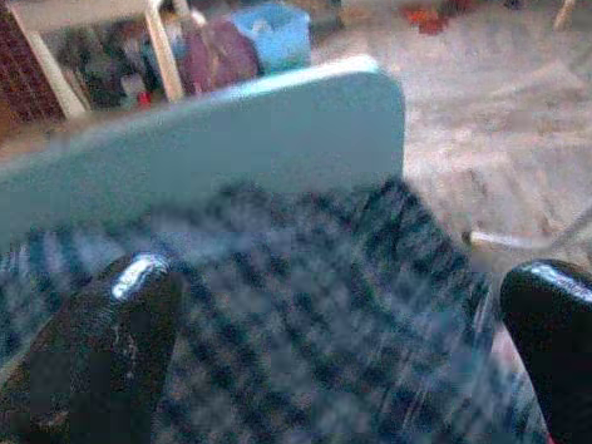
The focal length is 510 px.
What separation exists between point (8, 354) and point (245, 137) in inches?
8.73

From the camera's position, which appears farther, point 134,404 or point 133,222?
point 133,222

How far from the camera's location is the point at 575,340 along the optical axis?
77mm

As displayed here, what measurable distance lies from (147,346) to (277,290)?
173 mm

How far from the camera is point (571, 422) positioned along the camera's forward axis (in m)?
0.077

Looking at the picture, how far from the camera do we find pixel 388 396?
0.198 meters

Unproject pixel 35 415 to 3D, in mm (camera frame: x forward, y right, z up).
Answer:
(57, -29, -22)

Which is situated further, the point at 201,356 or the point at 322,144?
the point at 322,144

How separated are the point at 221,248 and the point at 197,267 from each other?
0.020 metres

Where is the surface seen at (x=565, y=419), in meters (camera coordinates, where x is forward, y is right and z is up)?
(0.079, 0.044, -0.032)

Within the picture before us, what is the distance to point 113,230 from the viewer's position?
1.056ft

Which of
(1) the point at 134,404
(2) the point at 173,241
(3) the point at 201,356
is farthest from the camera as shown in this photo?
(2) the point at 173,241

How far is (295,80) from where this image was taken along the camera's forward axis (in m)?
0.399

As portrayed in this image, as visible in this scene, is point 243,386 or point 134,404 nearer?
point 134,404

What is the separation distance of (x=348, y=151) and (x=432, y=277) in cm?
16.1

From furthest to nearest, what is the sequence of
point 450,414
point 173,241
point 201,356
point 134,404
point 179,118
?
point 179,118 > point 173,241 > point 201,356 > point 450,414 > point 134,404

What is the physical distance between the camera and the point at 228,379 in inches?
8.75

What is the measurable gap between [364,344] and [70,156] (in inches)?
10.51

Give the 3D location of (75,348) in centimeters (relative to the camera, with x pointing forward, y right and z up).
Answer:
(6.5, -2.8, -1.6)

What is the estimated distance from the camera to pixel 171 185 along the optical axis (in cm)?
39.7

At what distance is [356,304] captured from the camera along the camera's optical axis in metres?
0.247

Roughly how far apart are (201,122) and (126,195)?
79mm

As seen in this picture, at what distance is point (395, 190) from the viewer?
1.135 ft
